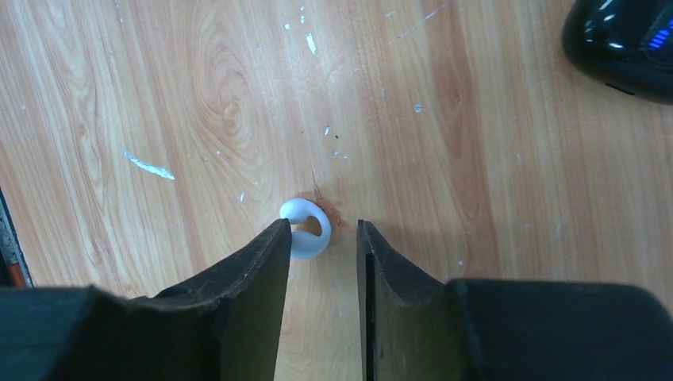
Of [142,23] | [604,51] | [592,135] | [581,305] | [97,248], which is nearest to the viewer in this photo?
[581,305]

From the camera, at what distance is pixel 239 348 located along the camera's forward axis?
0.07 meters

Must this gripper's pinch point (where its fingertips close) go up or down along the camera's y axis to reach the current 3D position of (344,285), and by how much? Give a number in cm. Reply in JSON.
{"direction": "down", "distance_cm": 2.9}

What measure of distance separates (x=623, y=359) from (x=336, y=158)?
130 millimetres

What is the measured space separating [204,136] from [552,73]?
15.3 cm

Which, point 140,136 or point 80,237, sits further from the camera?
point 80,237

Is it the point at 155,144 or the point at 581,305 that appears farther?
the point at 155,144

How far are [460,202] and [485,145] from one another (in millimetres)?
25

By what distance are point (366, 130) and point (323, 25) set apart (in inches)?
1.91

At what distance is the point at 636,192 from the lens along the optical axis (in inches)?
5.04

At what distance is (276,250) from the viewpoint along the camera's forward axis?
0.11 m

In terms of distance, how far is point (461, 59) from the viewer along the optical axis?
0.442 feet

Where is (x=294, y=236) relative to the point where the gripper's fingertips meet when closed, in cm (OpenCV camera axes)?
(-1.2, 0.4, 1.1)

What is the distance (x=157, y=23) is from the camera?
16.3 cm

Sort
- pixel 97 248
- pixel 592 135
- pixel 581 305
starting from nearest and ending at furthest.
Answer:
pixel 581 305
pixel 592 135
pixel 97 248

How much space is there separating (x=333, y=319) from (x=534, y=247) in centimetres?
9.7

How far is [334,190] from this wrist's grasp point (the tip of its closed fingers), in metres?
0.02

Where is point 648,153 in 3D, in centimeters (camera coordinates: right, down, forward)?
(11.7, -1.3, 12.5)

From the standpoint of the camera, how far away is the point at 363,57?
0.14 metres

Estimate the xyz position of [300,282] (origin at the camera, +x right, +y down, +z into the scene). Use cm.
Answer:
(-1.6, 4.6, 16.9)

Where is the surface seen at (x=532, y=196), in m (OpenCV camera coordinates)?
(0.081, 0.003, 0.137)

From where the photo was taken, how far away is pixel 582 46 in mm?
112

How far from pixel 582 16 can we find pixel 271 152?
12.8 centimetres

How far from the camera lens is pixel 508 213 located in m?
0.14

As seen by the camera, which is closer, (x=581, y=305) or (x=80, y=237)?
(x=581, y=305)

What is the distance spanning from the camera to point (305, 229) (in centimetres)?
16.2

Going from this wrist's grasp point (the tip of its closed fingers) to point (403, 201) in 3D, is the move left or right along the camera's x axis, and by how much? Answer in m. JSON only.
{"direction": "right", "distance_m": 0.037}
